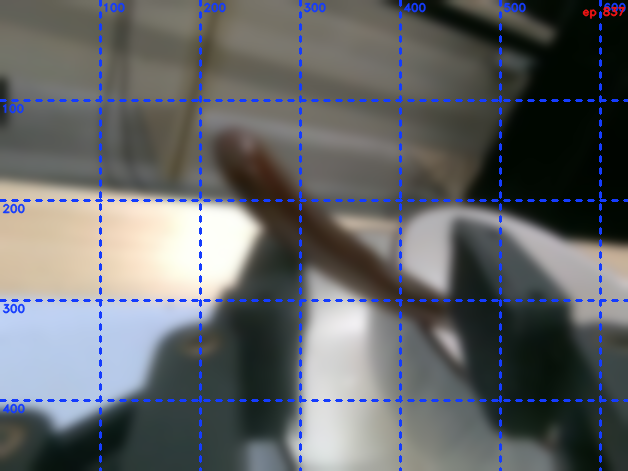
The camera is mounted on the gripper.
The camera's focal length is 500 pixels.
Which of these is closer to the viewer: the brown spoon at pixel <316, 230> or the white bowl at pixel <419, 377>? The brown spoon.
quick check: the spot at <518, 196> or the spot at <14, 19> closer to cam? The spot at <14, 19>.
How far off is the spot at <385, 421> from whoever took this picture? 7.1 inches.
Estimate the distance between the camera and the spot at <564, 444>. 2.8 inches.
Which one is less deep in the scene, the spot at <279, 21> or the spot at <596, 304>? The spot at <596, 304>.
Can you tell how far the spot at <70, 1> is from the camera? 40.8 inches.
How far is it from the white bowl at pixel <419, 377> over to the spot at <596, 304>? 4.1 inches.
